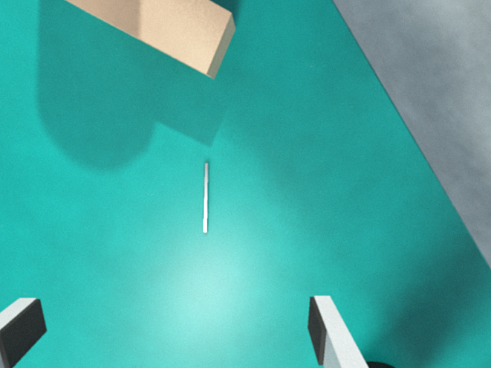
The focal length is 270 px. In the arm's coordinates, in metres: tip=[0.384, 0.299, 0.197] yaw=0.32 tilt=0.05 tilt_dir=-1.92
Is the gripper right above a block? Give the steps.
Block: pixel (163, 20)
Where the gripper would land: (220, 200)
Error right in the picture ≈ -0.027 m
Error up in the picture ≈ 0.125 m
Picture right, in the arm's axes = (cos(yaw), sin(yaw)) = (cos(0.32), sin(0.32)) = (0.949, 0.315)
Picture up, in the arm's axes = (-sin(yaw), cos(yaw)) = (-0.315, 0.949)
Move = error right × picture right + error up × picture up = -0.027 × (0.949, 0.315) + 0.125 × (-0.315, 0.949) = (-0.065, 0.110) m
Target = tip + move = (0.384, 0.299) + (-0.065, 0.110) = (0.319, 0.409) m
Distance to move = √((-0.065)² + 0.110²) = 0.128 m
Lined up (within 0.02 m)? 0.128 ≥ 0.02, so no
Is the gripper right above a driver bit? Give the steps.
Driver bit: pixel (206, 196)
Where the gripper would land: (220, 200)
Error right in the picture ≈ -0.011 m
Error up in the picture ≈ 0.005 m
Picture right, in the arm's axes = (cos(yaw), sin(yaw)) = (cos(0.32), sin(0.32)) = (0.949, 0.315)
Picture up, in the arm's axes = (-sin(yaw), cos(yaw)) = (-0.315, 0.949)
Move = error right × picture right + error up × picture up = -0.011 × (0.949, 0.315) + 0.005 × (-0.315, 0.949) = (-0.012, 0.001) m
Target = tip + move = (0.384, 0.299) + (-0.012, 0.001) = (0.372, 0.300) m
Distance to move = √((-0.012)² + 0.001²) = 0.012 m
Lined up (within 0.02 m)? 0.012 < 0.02, so yes
